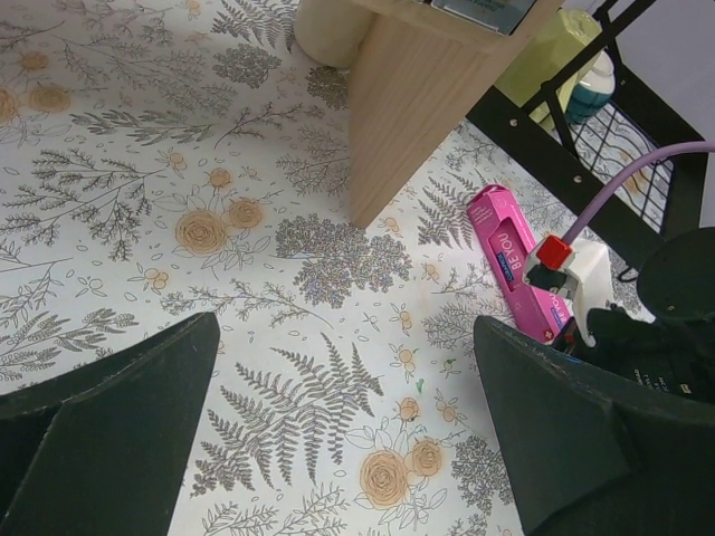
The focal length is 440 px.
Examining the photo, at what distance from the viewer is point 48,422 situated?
68mm

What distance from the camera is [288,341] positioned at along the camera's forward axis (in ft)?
1.122

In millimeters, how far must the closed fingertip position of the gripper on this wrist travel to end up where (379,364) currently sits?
225

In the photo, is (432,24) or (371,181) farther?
(371,181)

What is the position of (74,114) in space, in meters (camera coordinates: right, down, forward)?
(-0.220, -0.127, 0.348)

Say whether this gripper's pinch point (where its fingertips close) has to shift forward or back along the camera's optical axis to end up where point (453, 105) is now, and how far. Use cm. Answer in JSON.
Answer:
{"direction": "forward", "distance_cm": 12.6}

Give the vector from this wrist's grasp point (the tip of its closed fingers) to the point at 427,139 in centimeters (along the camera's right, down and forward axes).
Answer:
(5.6, -11.0, 15.4)

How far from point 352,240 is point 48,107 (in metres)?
0.268

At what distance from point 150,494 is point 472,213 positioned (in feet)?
1.395

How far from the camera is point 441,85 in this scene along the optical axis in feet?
0.928

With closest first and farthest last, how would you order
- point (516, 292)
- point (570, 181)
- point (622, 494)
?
point (622, 494) → point (516, 292) → point (570, 181)

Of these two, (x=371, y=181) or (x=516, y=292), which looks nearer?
(x=371, y=181)

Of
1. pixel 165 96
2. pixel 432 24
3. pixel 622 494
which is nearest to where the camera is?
pixel 622 494

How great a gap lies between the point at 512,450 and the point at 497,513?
11.41 inches

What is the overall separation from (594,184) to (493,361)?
1.402ft

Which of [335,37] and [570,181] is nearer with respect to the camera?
[335,37]

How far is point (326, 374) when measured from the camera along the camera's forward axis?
13.52 inches

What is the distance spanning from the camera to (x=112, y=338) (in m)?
0.295

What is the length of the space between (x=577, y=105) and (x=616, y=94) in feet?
0.497

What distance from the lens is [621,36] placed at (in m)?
0.764

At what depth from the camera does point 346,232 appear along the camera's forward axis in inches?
15.92

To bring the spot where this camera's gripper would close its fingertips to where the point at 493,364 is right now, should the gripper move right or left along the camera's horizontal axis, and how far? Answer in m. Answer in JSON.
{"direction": "right", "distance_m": 0.045}

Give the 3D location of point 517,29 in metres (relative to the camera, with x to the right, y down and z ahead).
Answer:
(0.088, -0.126, 0.224)

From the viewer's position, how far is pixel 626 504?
69 mm

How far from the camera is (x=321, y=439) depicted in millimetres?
322

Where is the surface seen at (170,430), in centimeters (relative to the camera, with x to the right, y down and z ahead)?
(-4.6, 4.1, 11.3)

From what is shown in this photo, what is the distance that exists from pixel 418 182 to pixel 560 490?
1.322ft
